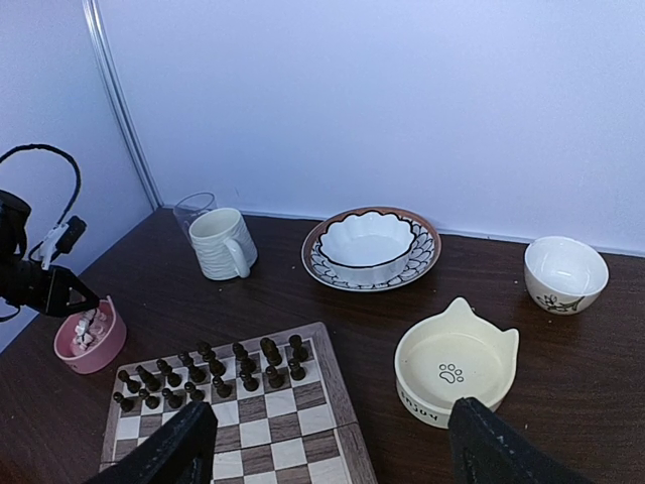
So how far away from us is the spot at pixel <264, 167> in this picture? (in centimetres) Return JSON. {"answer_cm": 66.9}
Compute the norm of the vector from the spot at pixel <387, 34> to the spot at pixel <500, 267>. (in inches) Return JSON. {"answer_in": 15.1}
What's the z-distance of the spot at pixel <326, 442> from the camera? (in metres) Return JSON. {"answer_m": 0.278}
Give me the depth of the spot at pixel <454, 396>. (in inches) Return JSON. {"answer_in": 12.2}
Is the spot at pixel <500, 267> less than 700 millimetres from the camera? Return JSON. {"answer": true}
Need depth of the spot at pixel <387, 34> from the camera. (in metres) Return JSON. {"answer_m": 0.437}
